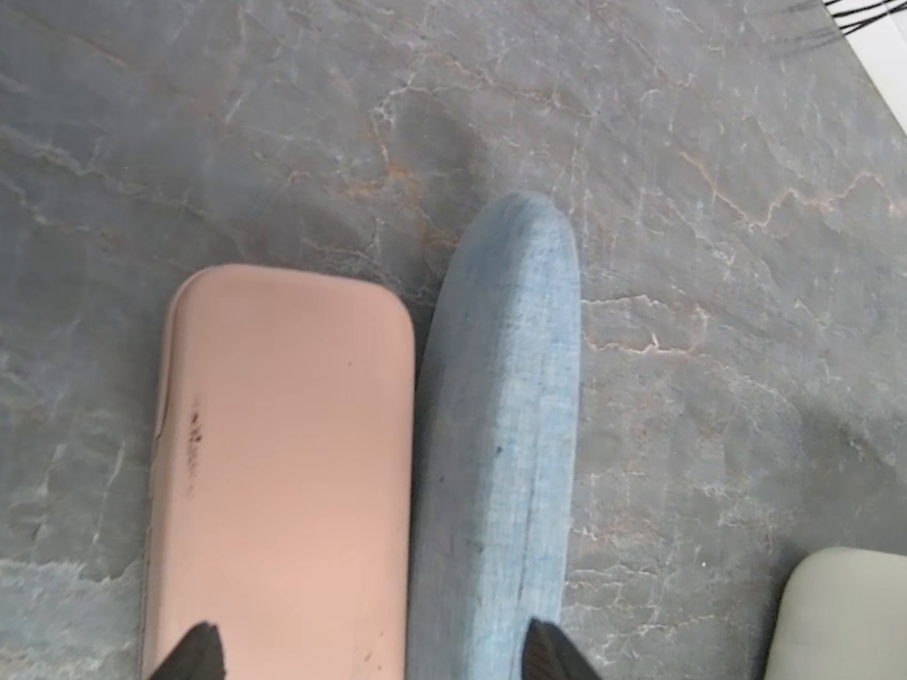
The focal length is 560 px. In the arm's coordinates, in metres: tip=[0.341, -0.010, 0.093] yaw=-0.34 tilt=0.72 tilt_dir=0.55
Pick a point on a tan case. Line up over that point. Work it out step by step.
Tan case: pixel (278, 533)
Where the gripper would land: (268, 547)
Error right in the picture ≈ 0.003 m
Error up in the picture ≈ 0.003 m
Picture right, in the arm's axes = (cos(yaw), sin(yaw)) = (cos(-0.34), sin(-0.34)) = (0.943, -0.333)
Picture up, in the arm's axes = (-sin(yaw), cos(yaw)) = (0.333, 0.943)
Move = error right · picture right + error up · picture up = 0.003 · (0.943, -0.333) + 0.003 · (0.333, 0.943) = (0.004, 0.002) m
Target = tip + move = (0.341, -0.010) + (0.004, 0.002) = (0.345, -0.008) m
Length of the move = √(0.004² + 0.002²) = 0.004 m
Lined up before the move (within 0.02 m)? 0.004 < 0.02, so yes
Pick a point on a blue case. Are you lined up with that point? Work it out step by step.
Blue case: pixel (496, 393)
Where the gripper would land: (268, 547)
Error right in the picture ≈ 0.055 m
Error up in the picture ≈ 0.036 m
Picture right, in the arm's axes = (cos(yaw), sin(yaw)) = (cos(-0.34), sin(-0.34)) = (0.943, -0.333)
Picture up, in the arm's axes = (-sin(yaw), cos(yaw)) = (0.333, 0.943)
Move = error right · picture right + error up · picture up = 0.055 · (0.943, -0.333) + 0.036 · (0.333, 0.943) = (0.064, 0.016) m
Target = tip + move = (0.341, -0.010) + (0.064, 0.016) = (0.405, 0.006) m
Length of the move = √(0.064² + 0.016²) = 0.066 m
Lined up (within 0.02 m)? 0.066 ≥ 0.02, so no
